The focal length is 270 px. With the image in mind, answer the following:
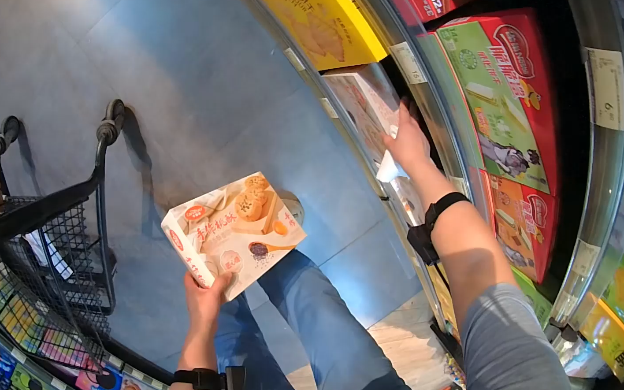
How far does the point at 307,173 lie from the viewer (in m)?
0.929

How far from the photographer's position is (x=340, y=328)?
0.483 meters

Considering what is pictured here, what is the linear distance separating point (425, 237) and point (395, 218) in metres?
0.570

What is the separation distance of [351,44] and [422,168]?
0.756 feet

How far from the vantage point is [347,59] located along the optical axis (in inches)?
17.84

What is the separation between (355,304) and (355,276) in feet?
0.791

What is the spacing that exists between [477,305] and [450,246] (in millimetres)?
112

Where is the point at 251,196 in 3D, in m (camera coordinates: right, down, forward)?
(-0.135, 0.004, 0.592)

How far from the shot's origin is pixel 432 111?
0.386m

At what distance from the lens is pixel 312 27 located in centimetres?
45.4

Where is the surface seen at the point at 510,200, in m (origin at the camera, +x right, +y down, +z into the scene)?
(0.325, 0.009, 0.353)

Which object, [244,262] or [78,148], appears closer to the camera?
[244,262]

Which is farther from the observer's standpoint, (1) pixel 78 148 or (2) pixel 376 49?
(1) pixel 78 148

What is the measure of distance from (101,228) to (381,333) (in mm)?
1661

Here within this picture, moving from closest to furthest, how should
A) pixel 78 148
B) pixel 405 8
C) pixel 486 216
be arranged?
pixel 405 8
pixel 486 216
pixel 78 148

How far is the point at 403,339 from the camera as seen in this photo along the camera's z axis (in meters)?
1.730

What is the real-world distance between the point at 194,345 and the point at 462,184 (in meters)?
0.522

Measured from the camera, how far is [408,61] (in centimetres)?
33.8

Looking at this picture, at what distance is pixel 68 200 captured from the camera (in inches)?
14.94

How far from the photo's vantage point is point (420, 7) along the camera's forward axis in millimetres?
252

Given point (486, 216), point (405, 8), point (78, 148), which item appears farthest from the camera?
point (78, 148)

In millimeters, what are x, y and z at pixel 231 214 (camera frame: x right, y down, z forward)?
(-160, 39, 527)

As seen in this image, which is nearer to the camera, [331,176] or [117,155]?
[117,155]
